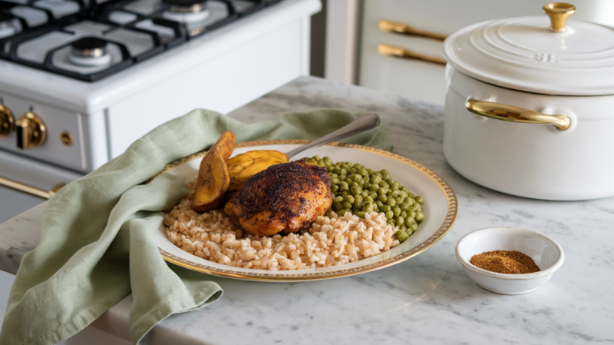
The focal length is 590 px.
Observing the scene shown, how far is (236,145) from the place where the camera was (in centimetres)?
98

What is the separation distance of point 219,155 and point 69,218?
214mm

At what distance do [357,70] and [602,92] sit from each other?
1.70 metres

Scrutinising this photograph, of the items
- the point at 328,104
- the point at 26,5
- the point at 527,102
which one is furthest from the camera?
the point at 26,5

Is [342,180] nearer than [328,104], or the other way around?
[342,180]

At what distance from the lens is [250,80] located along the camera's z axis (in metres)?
1.81

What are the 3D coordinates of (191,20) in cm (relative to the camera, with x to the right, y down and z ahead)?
(-33, -43, 166)

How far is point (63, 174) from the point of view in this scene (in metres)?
1.43

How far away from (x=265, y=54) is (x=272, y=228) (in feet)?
3.95

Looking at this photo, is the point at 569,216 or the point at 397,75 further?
the point at 397,75

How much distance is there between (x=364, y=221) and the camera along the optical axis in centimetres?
76

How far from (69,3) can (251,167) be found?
1.23 metres

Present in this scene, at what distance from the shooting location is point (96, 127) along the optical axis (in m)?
1.34

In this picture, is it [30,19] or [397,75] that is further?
[397,75]

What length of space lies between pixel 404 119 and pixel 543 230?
0.43m

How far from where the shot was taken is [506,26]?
92cm

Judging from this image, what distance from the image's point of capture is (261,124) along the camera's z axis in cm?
107

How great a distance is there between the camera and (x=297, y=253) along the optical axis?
2.29ft

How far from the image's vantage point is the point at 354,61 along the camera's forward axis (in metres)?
2.41

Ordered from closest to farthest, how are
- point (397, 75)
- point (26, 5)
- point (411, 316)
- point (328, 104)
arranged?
point (411, 316), point (328, 104), point (26, 5), point (397, 75)

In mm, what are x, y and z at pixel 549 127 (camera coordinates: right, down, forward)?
(336, -62, 817)

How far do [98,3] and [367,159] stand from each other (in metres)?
1.22

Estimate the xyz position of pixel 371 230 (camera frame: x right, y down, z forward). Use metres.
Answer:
(0.08, 0.07, 0.73)
